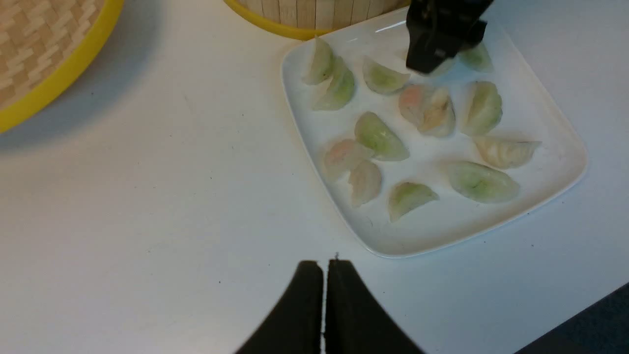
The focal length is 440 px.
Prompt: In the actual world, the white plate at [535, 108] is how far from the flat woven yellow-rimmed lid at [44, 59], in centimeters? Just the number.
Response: 44.7

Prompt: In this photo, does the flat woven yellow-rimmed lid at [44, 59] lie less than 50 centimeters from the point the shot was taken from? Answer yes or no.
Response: yes

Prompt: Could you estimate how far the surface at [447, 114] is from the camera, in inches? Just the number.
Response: 16.4

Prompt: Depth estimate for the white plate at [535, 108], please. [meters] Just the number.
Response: 0.432

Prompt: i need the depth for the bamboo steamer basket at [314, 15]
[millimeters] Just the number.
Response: 429

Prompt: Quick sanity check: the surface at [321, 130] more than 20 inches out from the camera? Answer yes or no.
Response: no

